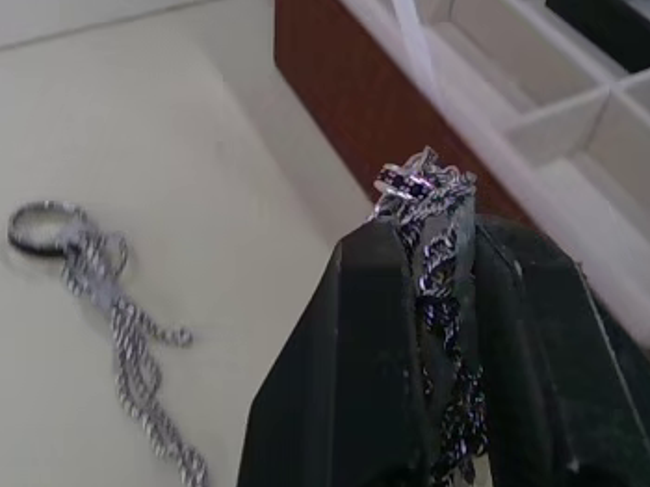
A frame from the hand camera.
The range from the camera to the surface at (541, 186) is 16 centimetres.
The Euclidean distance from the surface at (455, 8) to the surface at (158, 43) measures 12 centimetres.
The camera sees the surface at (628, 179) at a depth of 23 centimetres.
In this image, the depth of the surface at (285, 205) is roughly 23 centimetres.
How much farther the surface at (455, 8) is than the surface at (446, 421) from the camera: 19 centimetres.
